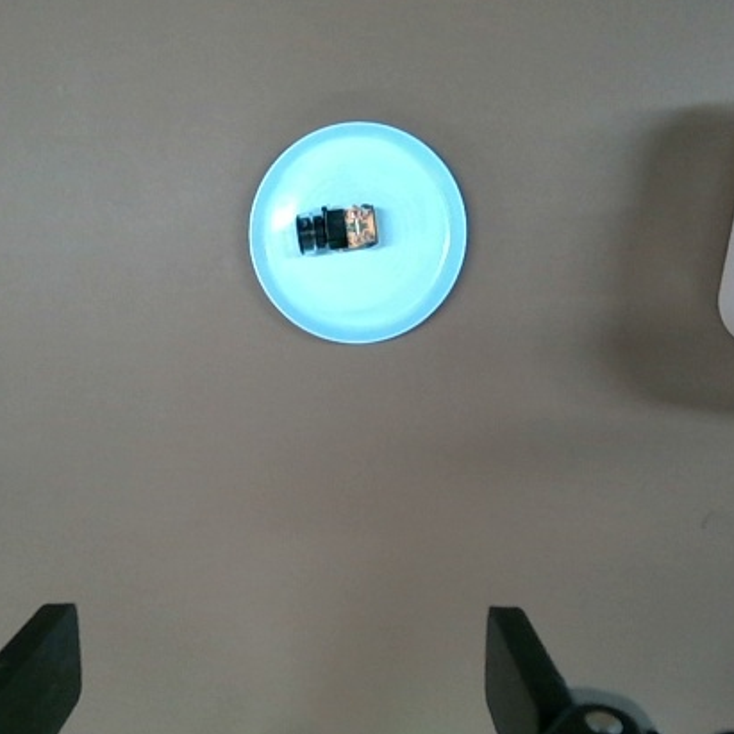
distance from camera to the light blue plate @ column 359, row 295 (cm) = 61.2
width (the light blue plate @ column 359, row 295) (cm) = 18.4
